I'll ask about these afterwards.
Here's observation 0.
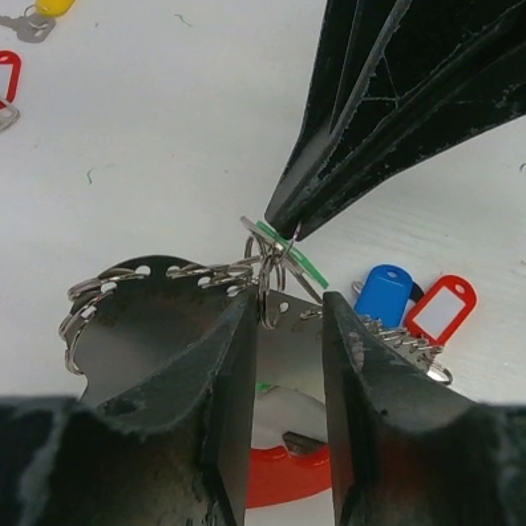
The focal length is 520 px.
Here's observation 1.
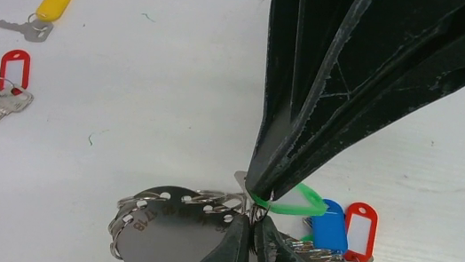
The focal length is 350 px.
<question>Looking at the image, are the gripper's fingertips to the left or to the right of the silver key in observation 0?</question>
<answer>right</answer>
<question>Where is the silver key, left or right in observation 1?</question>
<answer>left</answer>
